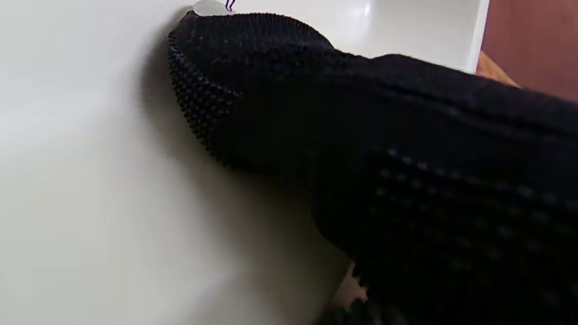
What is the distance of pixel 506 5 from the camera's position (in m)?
0.580

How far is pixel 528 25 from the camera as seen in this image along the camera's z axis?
576 mm

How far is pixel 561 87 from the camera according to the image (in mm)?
579

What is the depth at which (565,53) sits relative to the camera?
1.859 ft

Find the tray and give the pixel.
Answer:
[16, 154]

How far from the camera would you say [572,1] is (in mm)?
552

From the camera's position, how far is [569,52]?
0.565 m

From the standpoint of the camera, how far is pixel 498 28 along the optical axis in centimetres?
59.3

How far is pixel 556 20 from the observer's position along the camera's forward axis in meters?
0.563
